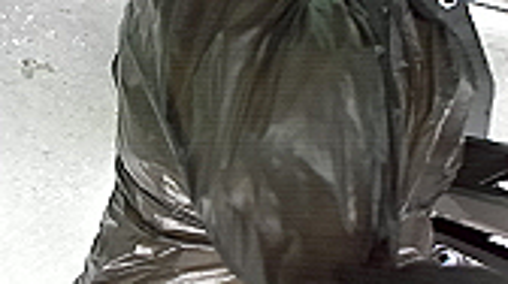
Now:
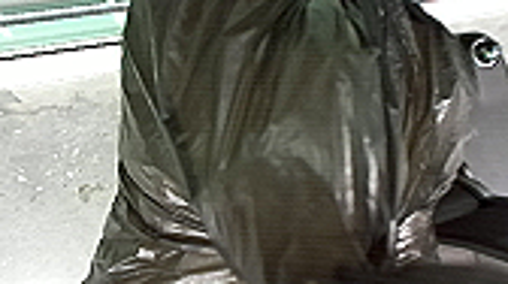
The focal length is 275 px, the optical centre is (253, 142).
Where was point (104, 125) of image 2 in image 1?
[72, 0]
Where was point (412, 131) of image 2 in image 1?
moved
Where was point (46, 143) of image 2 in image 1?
out of view
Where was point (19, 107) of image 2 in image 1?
out of view
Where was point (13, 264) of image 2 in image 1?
out of view
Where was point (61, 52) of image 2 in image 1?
out of view
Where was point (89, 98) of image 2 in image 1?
out of view
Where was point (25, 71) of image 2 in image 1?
out of view
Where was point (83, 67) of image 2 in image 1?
out of view
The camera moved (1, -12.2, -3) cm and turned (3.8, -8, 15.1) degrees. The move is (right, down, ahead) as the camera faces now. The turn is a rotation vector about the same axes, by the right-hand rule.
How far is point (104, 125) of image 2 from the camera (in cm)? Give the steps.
Match in image 1: (72, 0)
Lens distortion: small
With the camera's turn undone = (72, 0) rotated by (-3.8, 8, -15.1) degrees = (102, 74)
Shift in y = 74 - 125 = -51 px
Pixels from centre = 74 - 142 = -68 px
Depth = (focal length × move down - pixels from centre × move ahead) / shift = (275 × (-12.2) - (-68) × (-3)) / (-51) = (-3355 - 204) / (-51) = -3559 / (-51) = 69.8 cm
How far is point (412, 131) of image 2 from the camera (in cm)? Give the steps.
Match in image 1: it moved, so can't triangulate
Depth by eye ≈ 13.8 cm
